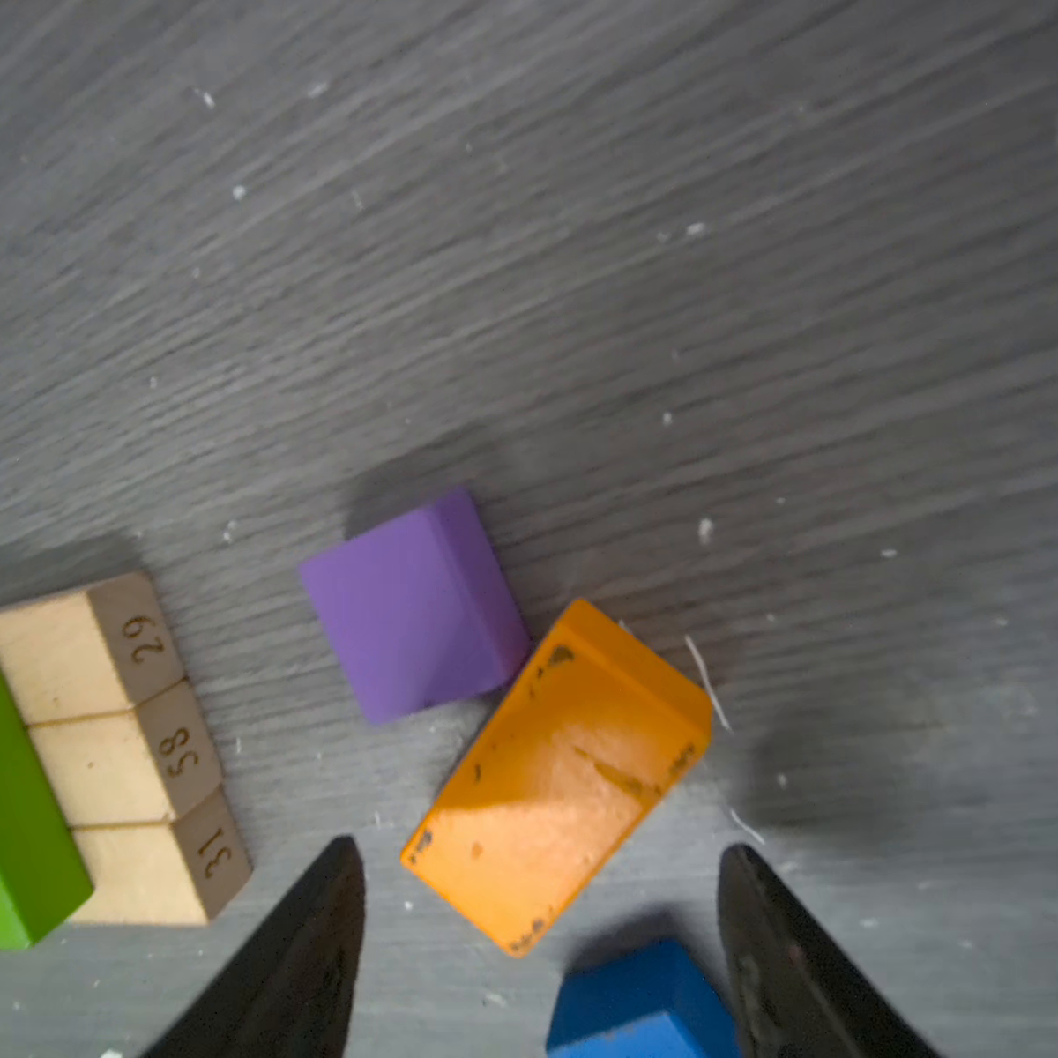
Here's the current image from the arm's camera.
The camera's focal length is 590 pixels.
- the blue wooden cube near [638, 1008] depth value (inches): 4
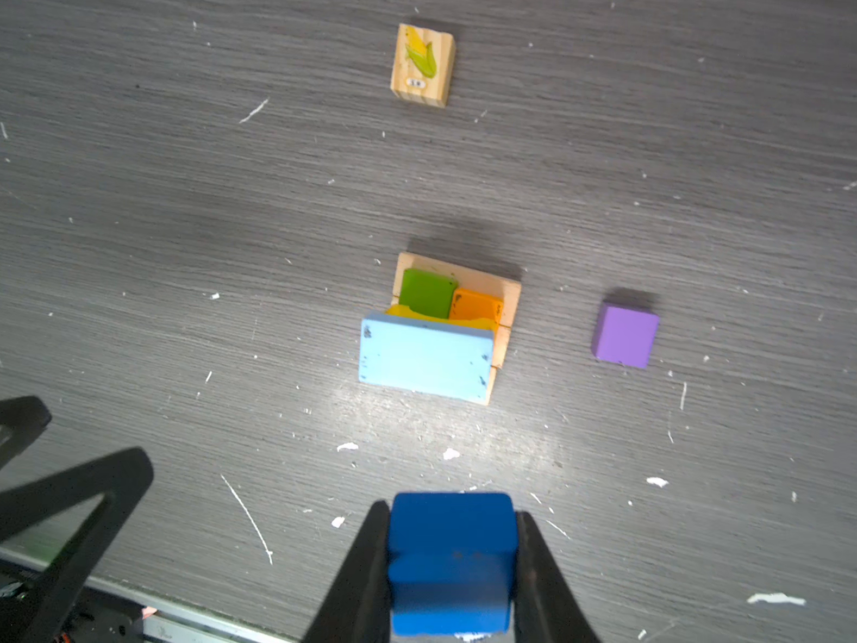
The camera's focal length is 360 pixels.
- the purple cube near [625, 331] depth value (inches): 8
